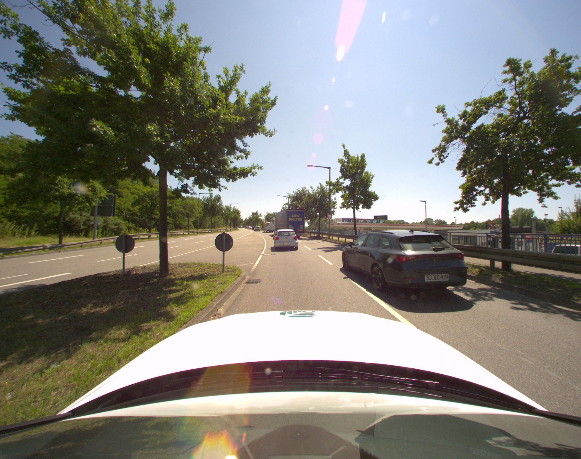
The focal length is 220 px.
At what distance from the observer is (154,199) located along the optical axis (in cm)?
2895

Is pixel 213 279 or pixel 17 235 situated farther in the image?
pixel 17 235

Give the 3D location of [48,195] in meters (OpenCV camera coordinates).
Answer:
(-16.58, -2.14, 14.63)

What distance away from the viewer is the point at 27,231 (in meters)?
21.7

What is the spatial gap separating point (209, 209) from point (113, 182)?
47.2 m

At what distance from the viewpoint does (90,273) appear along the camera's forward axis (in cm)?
787

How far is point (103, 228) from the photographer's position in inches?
1092

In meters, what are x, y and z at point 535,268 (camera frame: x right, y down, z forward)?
(8.13, 1.35, 7.33)

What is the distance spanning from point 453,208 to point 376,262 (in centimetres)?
580

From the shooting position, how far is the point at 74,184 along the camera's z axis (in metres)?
17.4

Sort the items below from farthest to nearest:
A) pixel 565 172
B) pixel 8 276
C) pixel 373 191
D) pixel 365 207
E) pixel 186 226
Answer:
1. pixel 186 226
2. pixel 365 207
3. pixel 373 191
4. pixel 8 276
5. pixel 565 172

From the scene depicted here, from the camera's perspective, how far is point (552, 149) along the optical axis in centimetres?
550

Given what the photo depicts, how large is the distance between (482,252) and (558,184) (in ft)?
12.2

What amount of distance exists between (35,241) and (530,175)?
107ft

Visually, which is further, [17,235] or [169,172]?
[17,235]

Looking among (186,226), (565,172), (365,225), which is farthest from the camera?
(186,226)

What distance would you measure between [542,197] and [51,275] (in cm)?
1718

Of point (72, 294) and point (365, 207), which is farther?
point (365, 207)

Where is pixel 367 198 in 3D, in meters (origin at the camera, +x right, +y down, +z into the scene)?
(6.11, -2.45, 18.21)

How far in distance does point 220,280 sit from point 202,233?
44494 mm

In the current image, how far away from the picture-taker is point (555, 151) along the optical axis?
5.26 metres

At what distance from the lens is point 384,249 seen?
202 inches

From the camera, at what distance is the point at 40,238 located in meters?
20.3
